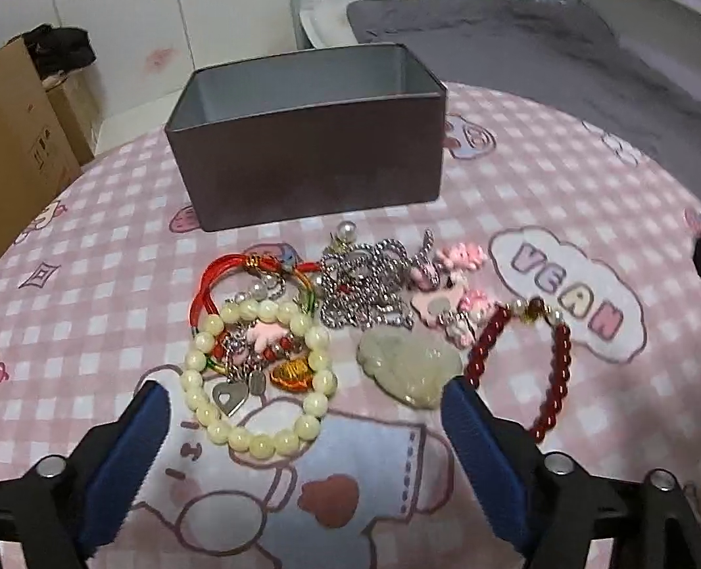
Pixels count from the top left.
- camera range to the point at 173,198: 0.243 metres
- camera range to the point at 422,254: 0.199 metres
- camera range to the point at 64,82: 0.763 metres
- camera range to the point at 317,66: 0.240 metres
